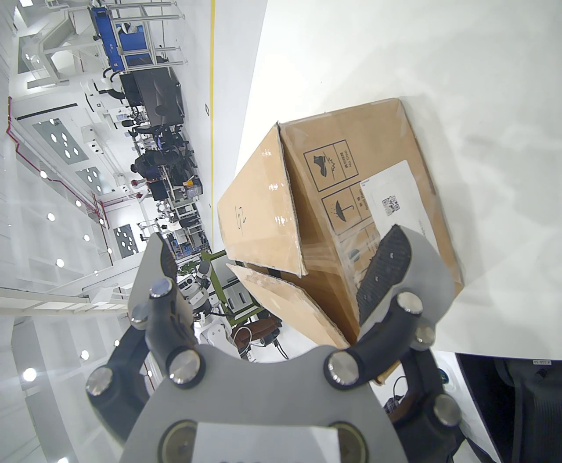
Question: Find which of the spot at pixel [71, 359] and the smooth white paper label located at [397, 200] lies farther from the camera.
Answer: the spot at pixel [71, 359]

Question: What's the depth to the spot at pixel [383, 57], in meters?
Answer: Close to 0.215 meters.

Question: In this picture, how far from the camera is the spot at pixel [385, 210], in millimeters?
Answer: 182 millimeters, roughly.

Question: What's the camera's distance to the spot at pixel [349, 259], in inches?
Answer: The spot at pixel [349, 259] sits about 6.4 inches away.

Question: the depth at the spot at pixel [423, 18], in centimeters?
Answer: 16.9 centimeters, roughly.

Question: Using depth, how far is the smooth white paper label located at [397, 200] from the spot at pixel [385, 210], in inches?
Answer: Estimated: 0.8 inches.

